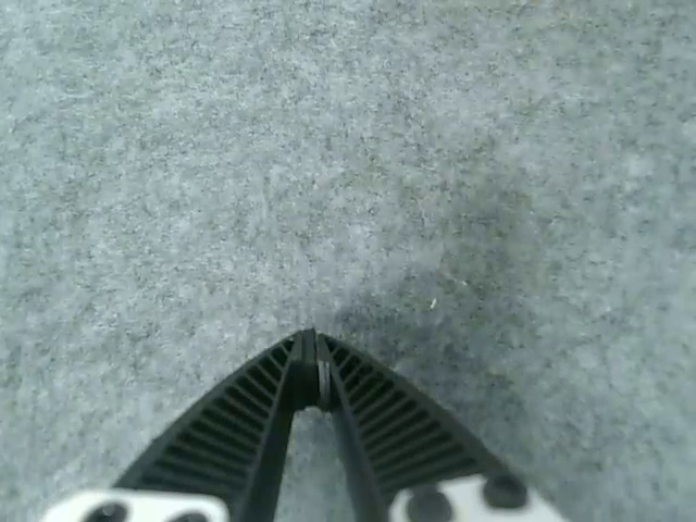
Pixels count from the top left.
Along the camera's viewing axis, the point at (294, 373) is 11.5 cm out.
The z-distance from the camera to the point at (421, 28) is 18.3 cm.
Going straight from the point at (349, 452) to the point at (33, 173) covers 14.9 cm.
